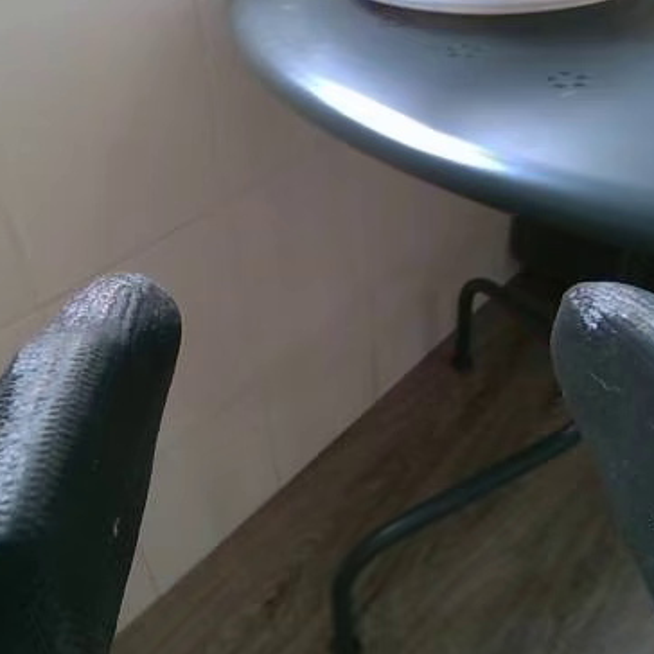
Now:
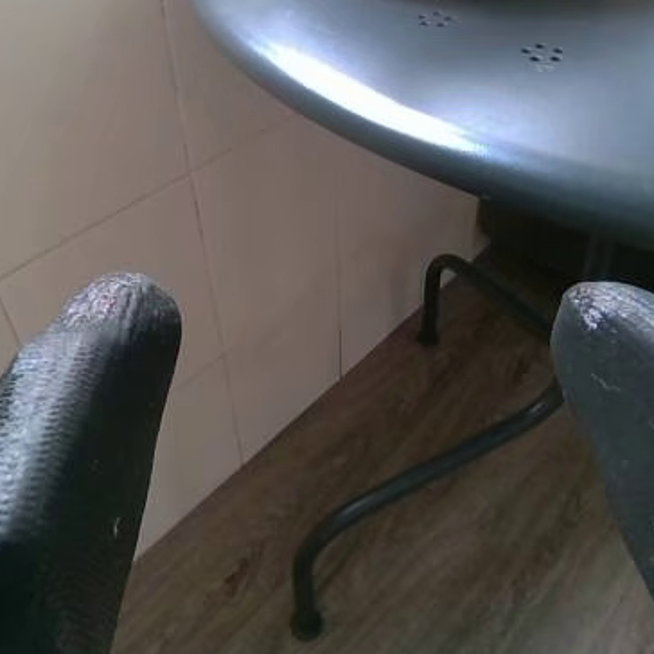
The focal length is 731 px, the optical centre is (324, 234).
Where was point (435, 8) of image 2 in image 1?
[464, 39]
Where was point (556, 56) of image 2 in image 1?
[579, 82]
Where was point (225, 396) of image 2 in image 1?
[262, 419]
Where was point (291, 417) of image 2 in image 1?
[327, 442]
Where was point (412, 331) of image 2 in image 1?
[446, 355]
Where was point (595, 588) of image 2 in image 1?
[637, 615]
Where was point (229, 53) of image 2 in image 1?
[270, 84]
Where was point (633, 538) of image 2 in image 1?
on the gripper
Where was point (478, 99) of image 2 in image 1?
[506, 123]
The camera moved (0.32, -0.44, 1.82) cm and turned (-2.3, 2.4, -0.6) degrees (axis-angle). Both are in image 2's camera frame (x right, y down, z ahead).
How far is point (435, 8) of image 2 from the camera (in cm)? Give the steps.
Match in image 1: (464, 39)
Lens distortion: small
Corrected for the turn = (464, 39) rotated by (2.3, -2.4, 0.6) degrees = (436, 10)
Parallax in y = 10 - 8 = 2 px, too small to triangulate
Estimated depth ≈ 31.2 cm
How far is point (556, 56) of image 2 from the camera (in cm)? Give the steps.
Match in image 1: (579, 82)
Lens distortion: small
Corrected for the turn = (579, 82) rotated by (2.3, -2.4, 0.6) degrees = (549, 56)
Parallax in x = 549 - 556 = -7 px, too small to triangulate
Estimated depth ≈ 27.2 cm
